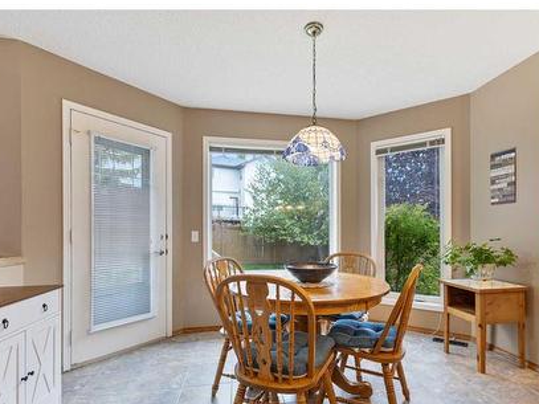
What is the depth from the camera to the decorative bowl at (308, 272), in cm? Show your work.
Edge pixels: (285, 268), (336, 268)
Physical span parallel to the image plane ≈ 31.2 cm
Span in the image = 336 - 285 = 51 px
Focal length ≈ 340 px
Depth = focal length * physical span / span in the image = 340 * 31.2 / 51 = 208.0 cm
